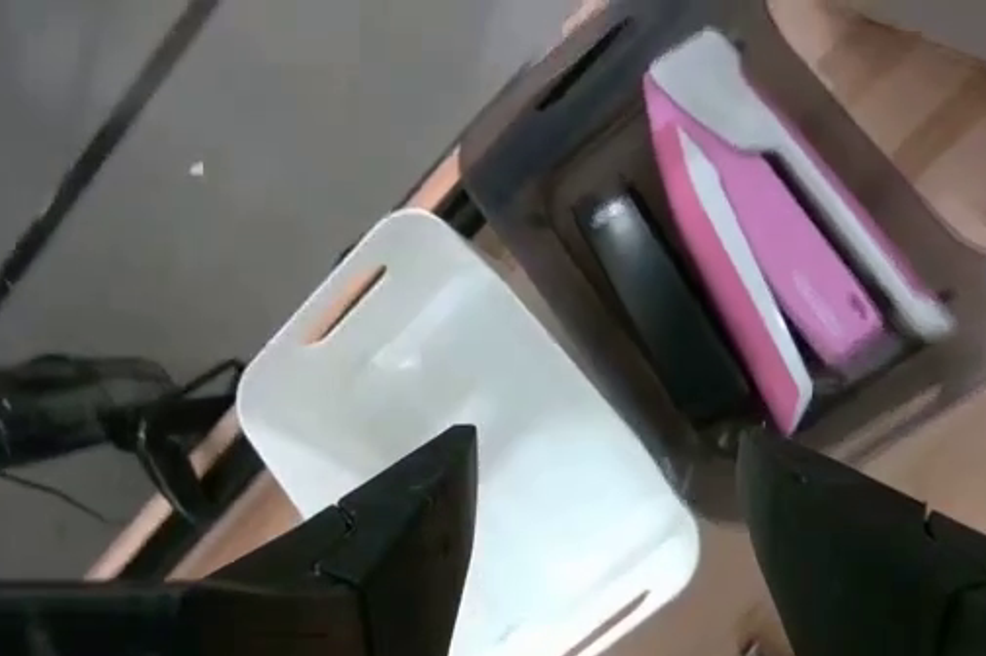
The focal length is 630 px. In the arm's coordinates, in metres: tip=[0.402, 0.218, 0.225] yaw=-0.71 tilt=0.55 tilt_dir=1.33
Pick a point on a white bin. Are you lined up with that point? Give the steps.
White bin: pixel (436, 358)
Where the gripper would land: (683, 454)
Offset right in the image: about -0.137 m
Offset up in the image: about 0.052 m
Image right, in the arm's axes = (cos(yaw), sin(yaw)) = (cos(-0.71), sin(-0.71)) = (0.758, -0.652)
Image up, in the arm's axes = (-sin(yaw), cos(yaw)) = (0.652, 0.758)
Move = offset right * image right + offset up * image up = -0.137 * (0.758, -0.652) + 0.052 * (0.652, 0.758) = (-0.070, 0.129) m
Goal = tip + move = (0.402, 0.218) + (-0.070, 0.129) = (0.332, 0.347) m
Distance to move = sqrt((-0.070)^2 + 0.129^2) = 0.147 m
Lined up (within 0.02 m)? 0.147 >= 0.02, so no
